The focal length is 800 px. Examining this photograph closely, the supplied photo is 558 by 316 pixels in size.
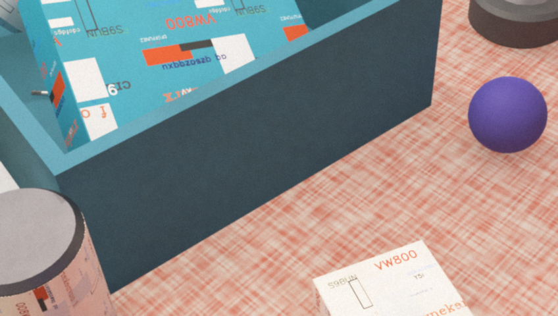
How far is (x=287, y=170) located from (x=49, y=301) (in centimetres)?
21.1

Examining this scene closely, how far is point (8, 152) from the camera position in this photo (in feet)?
1.84

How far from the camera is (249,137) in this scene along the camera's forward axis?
0.53 m

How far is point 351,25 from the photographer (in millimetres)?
527

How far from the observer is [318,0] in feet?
2.26

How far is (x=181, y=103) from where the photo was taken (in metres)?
0.48

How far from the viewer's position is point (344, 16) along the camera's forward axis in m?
0.53

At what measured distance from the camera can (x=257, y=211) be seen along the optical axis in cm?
57.5

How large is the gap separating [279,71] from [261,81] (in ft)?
0.05

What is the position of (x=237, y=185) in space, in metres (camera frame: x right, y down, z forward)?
(-0.029, 0.019, 0.548)

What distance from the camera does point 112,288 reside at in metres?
0.53

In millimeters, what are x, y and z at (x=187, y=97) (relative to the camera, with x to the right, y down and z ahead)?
(-55, -37, 483)

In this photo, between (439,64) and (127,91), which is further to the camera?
(439,64)

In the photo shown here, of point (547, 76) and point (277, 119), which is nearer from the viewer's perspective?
point (277, 119)

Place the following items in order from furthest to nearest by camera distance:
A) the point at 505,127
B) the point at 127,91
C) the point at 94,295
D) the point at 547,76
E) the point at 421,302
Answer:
the point at 547,76, the point at 505,127, the point at 127,91, the point at 421,302, the point at 94,295

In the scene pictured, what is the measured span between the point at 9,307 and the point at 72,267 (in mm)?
37

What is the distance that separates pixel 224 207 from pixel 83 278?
14.1cm
